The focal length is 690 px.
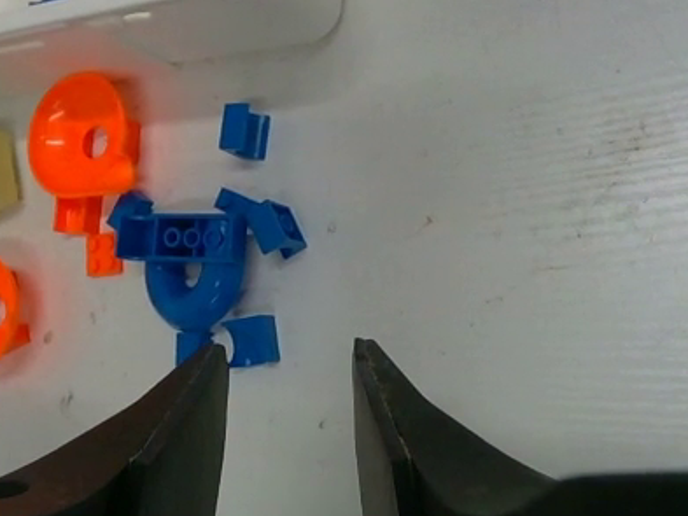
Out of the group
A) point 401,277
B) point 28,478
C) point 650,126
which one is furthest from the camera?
point 401,277

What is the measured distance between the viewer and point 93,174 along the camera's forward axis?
0.257 m

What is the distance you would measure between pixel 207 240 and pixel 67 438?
10.6 cm

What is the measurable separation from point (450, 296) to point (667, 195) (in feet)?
0.215

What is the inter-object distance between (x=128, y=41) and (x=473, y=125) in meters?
0.115

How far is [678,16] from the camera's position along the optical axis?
19.5cm

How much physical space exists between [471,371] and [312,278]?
2.35 inches

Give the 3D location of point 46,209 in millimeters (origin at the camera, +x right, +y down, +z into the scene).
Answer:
(-123, -20, 279)

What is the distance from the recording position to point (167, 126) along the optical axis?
10.20 inches

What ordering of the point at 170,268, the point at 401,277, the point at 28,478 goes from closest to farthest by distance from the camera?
the point at 28,478 < the point at 401,277 < the point at 170,268

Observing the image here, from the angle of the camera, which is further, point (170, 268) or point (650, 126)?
point (170, 268)

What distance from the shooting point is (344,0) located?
0.773ft

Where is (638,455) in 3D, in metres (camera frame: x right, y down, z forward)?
(0.078, 0.053, 0.186)

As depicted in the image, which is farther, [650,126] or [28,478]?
[650,126]

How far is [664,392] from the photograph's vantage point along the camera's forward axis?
18.5 cm

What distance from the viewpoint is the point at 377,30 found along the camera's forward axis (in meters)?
0.230

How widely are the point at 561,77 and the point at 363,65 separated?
0.208 ft

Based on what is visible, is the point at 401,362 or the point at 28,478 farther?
the point at 401,362

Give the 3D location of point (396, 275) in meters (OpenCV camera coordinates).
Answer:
(0.016, 0.006, 0.218)

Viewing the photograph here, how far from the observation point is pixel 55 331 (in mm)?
271

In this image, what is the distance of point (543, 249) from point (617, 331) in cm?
3.0

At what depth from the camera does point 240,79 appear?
0.249 meters

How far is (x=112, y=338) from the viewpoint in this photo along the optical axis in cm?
25.9
